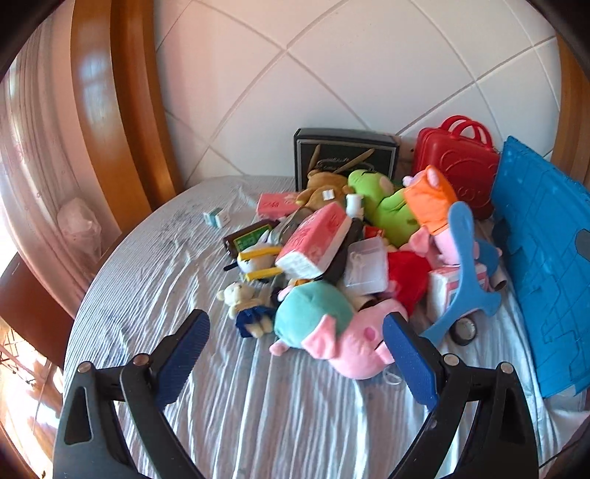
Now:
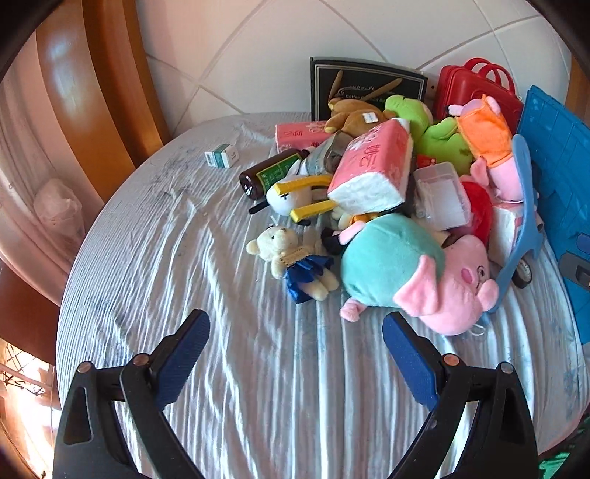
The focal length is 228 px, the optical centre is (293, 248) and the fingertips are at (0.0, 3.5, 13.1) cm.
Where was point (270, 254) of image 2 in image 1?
[231, 302]
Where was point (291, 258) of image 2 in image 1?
[242, 306]
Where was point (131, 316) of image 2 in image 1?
[133, 328]
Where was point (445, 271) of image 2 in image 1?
[347, 328]
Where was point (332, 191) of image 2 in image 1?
[277, 261]
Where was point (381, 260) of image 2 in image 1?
[295, 315]
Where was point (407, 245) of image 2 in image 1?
[313, 306]
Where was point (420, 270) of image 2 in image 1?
[321, 325]
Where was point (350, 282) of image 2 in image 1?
[277, 328]
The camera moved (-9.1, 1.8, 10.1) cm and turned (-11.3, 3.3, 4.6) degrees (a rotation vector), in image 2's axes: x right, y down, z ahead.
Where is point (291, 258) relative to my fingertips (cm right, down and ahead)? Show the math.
Same point in image 1: (242, 306)
Lens distortion: small
Corrected for the turn = (242, 306) rotated by (11.3, -3.3, -4.6) degrees = (233, 265)
Disparity in x = 233 - 291 = -58 px
Pixels from centre = 233 - 293 = -60 px
Depth = (focal length * move right - pixels from centre * move ahead) / disparity = (228 * (-9.1) - (-60) * 10.1) / (-58) = (-2074.8 - (-606)) / (-58) = -1468.8 / (-58) = 25.3 cm
Right of the camera = (x - centre x) * depth / focal length = (291 - 293) * 25.3 / 228 = -0.2 cm
Down from the camera = (y - centre y) * depth / focal length = (258 - 248) * 25.3 / 228 = 1.1 cm
Offset = (right, down, depth) - fingertips = (-0.2, 1.1, 25.3) - (0.0, 3.5, 13.1) = (-0.2, -2.4, 12.2) cm
Is that point where the fingertips would close? no
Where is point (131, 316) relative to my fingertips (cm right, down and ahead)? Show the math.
Same point in image 1: (133, 328)
Lens distortion: too large to triangulate
Depth: about 24.3 cm
Right of the camera: about -22.2 cm
Down from the camera: about 9.3 cm
Offset = (right, down, depth) - fingertips = (-22.2, 9.3, 24.3) - (0.0, 3.5, 13.1) = (-22.2, 5.8, 11.2) cm
Is that point where the fingertips would close? no
